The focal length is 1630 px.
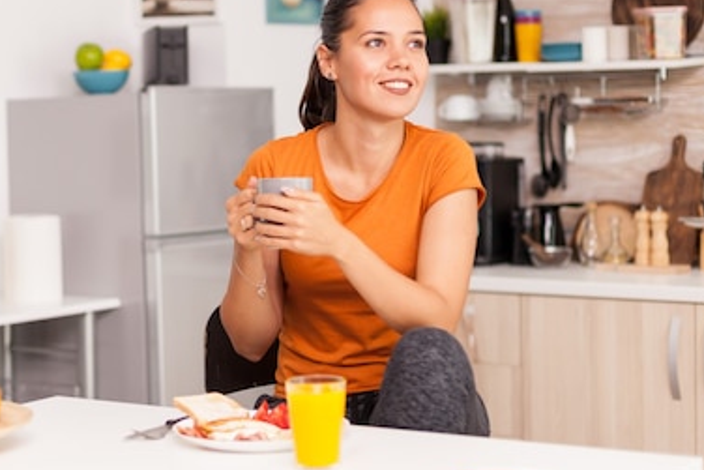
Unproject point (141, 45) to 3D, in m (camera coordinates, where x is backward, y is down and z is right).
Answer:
(-5.22, -0.61, -0.68)

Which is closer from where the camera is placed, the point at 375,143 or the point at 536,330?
the point at 375,143

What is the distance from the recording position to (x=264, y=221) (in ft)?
8.55

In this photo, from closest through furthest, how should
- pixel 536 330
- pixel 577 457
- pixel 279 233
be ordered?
pixel 577 457
pixel 279 233
pixel 536 330

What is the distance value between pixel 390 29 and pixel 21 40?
2.27 m

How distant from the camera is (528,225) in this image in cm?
465

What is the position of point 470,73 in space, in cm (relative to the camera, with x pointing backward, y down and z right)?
(-500, -49, 36)

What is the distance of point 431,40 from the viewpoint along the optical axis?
16.1ft

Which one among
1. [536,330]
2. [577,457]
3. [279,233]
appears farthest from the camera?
[536,330]

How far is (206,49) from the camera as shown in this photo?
5019 millimetres

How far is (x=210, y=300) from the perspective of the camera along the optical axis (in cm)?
475

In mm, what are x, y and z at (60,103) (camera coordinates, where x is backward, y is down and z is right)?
(-4703, -381, -845)

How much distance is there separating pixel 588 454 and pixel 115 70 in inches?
118

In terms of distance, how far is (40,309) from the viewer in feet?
14.4

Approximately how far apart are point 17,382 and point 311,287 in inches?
84.9

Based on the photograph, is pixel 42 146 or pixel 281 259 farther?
pixel 42 146

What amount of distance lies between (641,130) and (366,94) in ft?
6.57

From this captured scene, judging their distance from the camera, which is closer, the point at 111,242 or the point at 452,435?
the point at 452,435

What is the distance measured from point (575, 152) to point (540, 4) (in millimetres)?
459

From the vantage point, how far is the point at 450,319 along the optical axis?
2.74 meters

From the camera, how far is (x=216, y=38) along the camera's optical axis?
16.4 ft

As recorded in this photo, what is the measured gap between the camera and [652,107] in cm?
466

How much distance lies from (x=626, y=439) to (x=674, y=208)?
2.52ft
